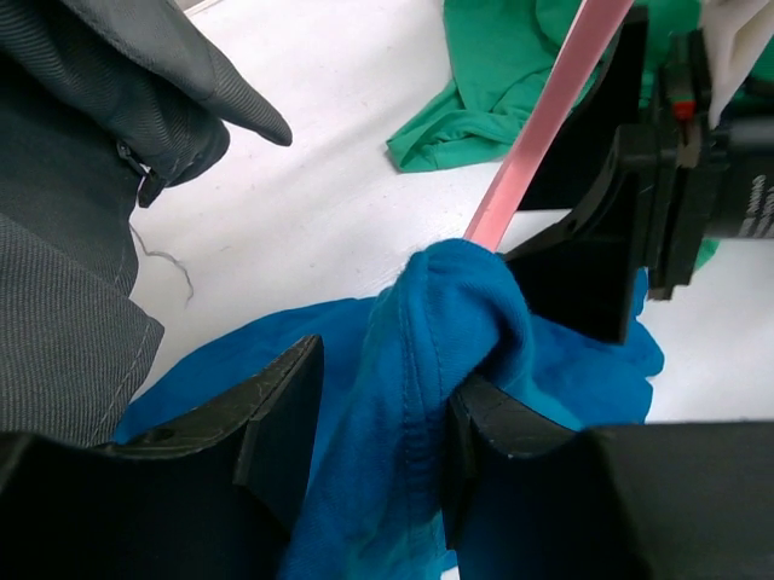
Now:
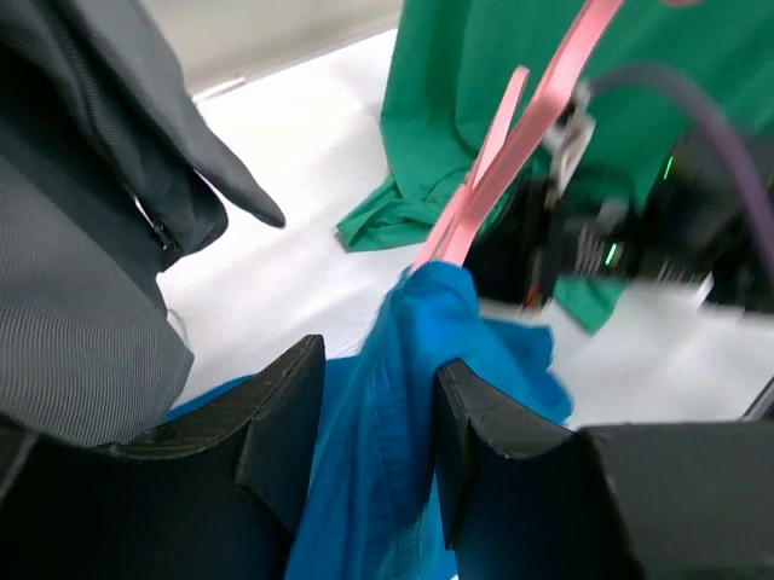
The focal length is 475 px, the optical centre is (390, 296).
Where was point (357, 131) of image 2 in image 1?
[416, 25]
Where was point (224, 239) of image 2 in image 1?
[262, 157]
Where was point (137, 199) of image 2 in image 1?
[83, 114]
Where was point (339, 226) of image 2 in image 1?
[389, 142]
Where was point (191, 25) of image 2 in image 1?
out of view
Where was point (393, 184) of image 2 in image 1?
[455, 91]
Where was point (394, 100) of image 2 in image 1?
out of view
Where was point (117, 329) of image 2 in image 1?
[18, 311]
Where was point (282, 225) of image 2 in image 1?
[289, 144]
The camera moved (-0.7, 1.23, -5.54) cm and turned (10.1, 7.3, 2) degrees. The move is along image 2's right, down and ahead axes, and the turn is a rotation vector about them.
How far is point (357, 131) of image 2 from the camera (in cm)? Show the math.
Match in image 1: (416, 25)
Lens distortion: small
With the camera's turn undone = (416, 25) rotated by (-10.1, -7.3, -2) degrees = (348, 127)
Disparity in x = 348 - 357 = -9 px, too small to triangulate
Depth: about 61.8 cm
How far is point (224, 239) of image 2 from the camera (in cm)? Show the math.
Match in image 1: (262, 157)
Lens distortion: small
With the camera's turn undone = (262, 157) rotated by (-10.1, -7.3, -2) degrees = (197, 246)
Disparity in x = 197 - 224 = -27 px
Pixels from centre = 197 - 390 = -193 px
Depth = (focal length * move right - pixels from centre * move ahead) / disparity = (475 * (-0.7) - (-193) * (-5.54)) / (-27) = (-332.5 - 1069.22) / (-27) = -1401.72 / (-27) = 51.9 cm
